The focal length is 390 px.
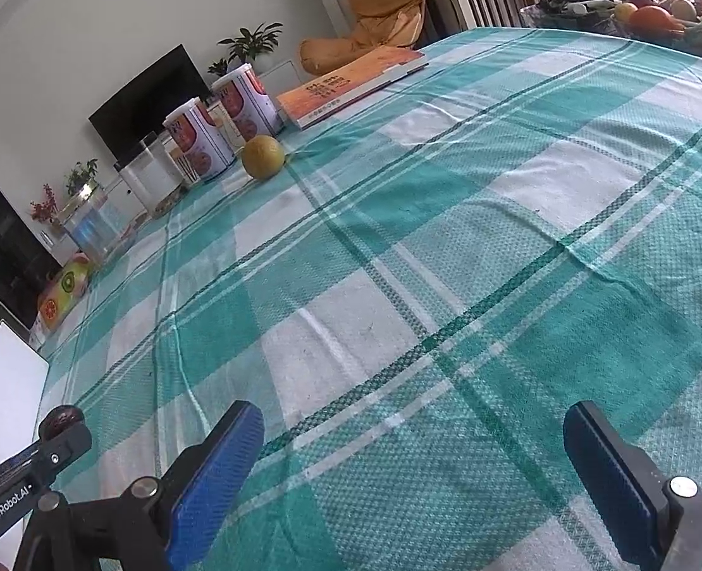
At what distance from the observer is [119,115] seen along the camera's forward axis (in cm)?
229.1

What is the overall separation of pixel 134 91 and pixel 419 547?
3.068 metres

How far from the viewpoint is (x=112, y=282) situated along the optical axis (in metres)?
0.475

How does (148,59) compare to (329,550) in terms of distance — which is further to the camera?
(148,59)

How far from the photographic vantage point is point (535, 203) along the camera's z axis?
20.3 cm

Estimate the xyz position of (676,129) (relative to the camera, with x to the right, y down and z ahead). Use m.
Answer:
(0.225, -0.116, 0.188)

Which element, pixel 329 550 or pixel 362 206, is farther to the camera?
pixel 362 206

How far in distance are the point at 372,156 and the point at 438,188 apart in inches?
3.92

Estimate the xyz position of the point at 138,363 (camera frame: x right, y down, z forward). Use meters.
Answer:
(-0.183, 0.063, 0.291)

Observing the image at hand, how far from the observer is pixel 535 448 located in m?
0.119

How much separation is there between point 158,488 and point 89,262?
2.158 ft

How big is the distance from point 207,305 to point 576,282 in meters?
0.256

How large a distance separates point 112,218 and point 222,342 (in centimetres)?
41.7

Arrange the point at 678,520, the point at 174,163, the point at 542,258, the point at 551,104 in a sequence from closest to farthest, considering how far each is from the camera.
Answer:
the point at 678,520
the point at 542,258
the point at 551,104
the point at 174,163

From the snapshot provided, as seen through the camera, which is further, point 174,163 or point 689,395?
point 174,163

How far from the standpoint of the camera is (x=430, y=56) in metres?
0.523

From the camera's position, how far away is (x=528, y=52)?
0.386 metres

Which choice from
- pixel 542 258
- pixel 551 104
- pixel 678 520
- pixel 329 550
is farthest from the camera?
pixel 551 104

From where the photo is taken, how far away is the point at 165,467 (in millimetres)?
197

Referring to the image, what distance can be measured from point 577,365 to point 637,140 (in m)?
0.183

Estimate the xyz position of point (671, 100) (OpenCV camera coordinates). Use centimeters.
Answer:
(25.4, -15.8, 21.1)

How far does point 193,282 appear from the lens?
334 mm

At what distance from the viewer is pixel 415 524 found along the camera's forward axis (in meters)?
0.121
